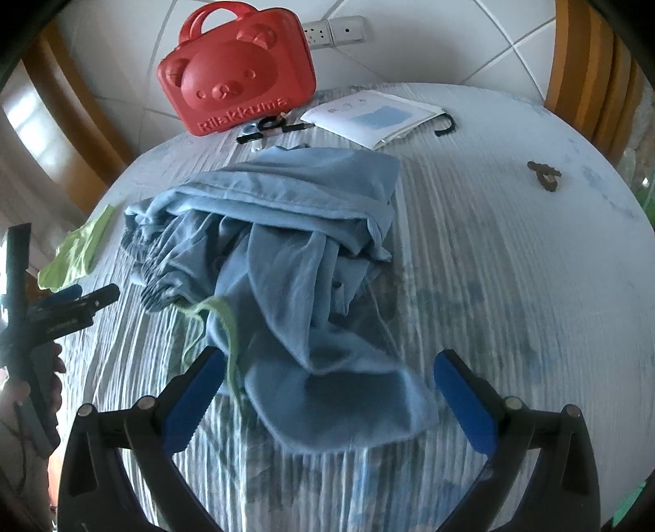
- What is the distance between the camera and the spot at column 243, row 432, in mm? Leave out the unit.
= 184
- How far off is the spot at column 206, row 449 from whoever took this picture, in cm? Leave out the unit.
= 17.9
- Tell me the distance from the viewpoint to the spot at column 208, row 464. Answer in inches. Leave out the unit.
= 6.7
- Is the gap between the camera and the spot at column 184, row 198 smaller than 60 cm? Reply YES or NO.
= YES
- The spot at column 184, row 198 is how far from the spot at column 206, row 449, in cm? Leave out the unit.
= 27.3
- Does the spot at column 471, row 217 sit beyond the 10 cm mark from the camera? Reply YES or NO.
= YES
